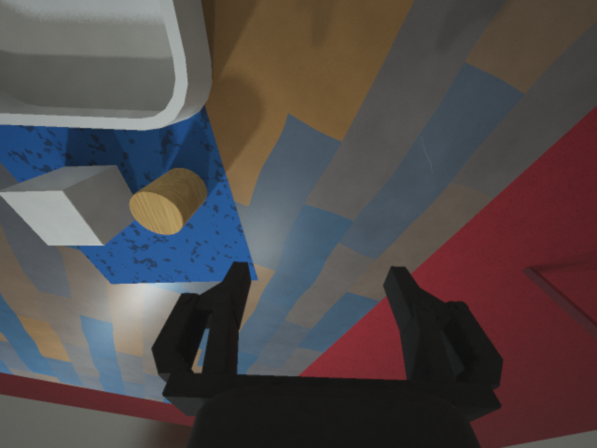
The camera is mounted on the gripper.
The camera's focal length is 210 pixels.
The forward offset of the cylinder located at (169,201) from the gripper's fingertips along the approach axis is 6.5 cm.
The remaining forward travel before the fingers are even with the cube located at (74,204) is 6.4 cm.
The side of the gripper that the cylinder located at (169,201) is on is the left.
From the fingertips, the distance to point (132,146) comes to 20.1 cm.
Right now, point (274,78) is 14.3 cm from the gripper tips.
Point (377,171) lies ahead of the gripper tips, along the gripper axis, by 11.1 cm.
